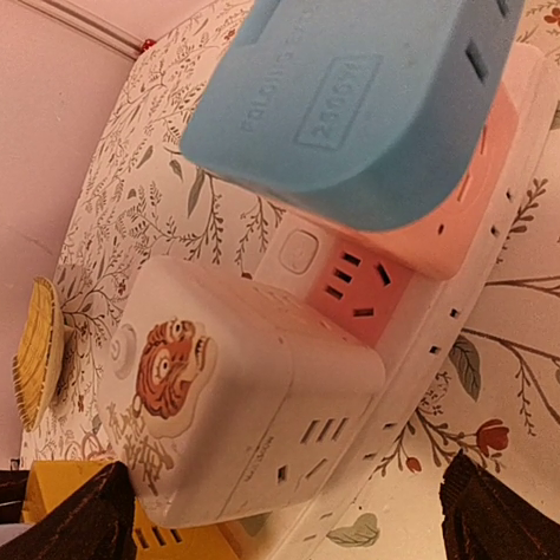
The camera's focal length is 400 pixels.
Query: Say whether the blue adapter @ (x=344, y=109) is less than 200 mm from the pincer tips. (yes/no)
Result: Yes.
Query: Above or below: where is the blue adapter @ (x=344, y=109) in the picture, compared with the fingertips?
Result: Above.
